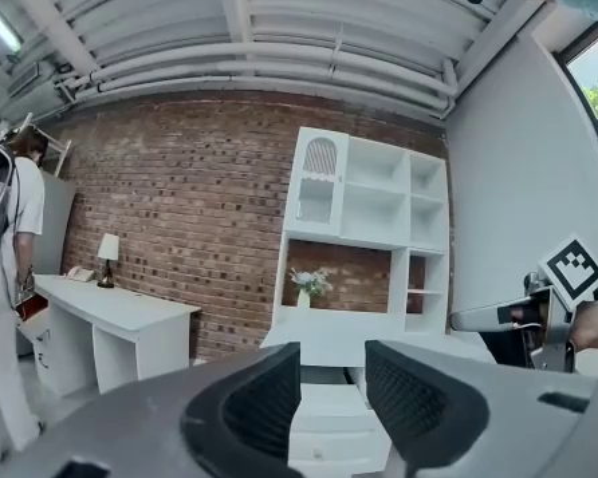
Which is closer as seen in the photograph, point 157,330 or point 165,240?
point 157,330

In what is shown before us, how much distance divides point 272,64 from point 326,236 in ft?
4.53

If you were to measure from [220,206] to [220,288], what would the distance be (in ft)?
1.84

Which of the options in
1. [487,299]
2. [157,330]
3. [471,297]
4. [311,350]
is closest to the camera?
[311,350]

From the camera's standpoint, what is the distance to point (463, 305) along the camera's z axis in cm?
119.1

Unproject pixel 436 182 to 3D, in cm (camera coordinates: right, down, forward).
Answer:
(95.6, -41.2, 120.4)

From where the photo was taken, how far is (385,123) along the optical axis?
1.54 metres

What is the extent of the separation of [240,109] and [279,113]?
33.6cm

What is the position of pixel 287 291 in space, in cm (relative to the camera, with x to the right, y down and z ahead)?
(-7.9, 34.3, 131.7)

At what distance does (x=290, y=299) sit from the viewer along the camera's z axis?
130.8 cm

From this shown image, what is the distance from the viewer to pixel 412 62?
50.74 inches

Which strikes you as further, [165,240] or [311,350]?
[165,240]

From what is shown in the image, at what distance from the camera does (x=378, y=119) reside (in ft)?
5.07

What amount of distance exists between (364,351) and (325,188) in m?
0.85

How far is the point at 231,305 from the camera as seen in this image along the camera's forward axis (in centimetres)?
131.2

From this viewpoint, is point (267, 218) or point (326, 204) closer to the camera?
point (326, 204)

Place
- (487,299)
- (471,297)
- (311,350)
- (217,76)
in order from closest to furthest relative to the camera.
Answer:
(311,350) < (487,299) < (471,297) < (217,76)

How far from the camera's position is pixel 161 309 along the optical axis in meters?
1.07

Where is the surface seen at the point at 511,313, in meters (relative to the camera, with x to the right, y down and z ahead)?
(0.238, 0.087, 0.146)

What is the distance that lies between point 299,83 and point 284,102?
202 mm

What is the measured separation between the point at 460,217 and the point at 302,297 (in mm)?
1413

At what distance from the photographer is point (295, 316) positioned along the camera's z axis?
3.926 ft

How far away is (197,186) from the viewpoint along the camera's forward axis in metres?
1.45
